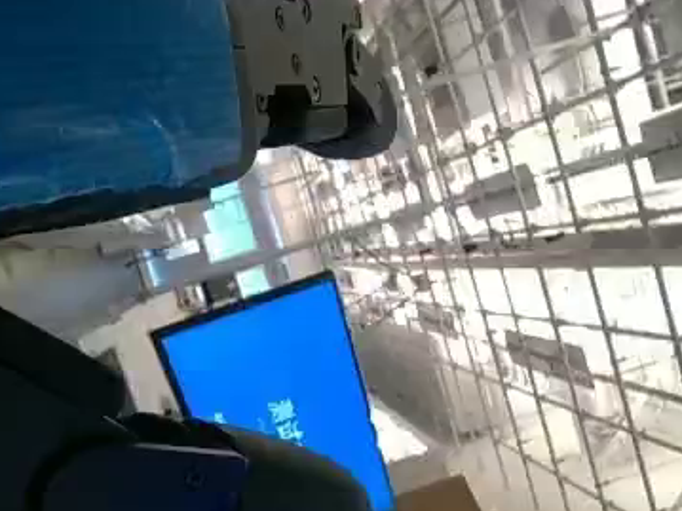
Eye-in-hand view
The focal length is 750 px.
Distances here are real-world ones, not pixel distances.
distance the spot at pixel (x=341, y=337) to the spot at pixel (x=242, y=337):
0.2 m.
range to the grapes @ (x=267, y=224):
No grapes in this image.
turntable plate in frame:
N.
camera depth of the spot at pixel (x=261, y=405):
1.4 m.
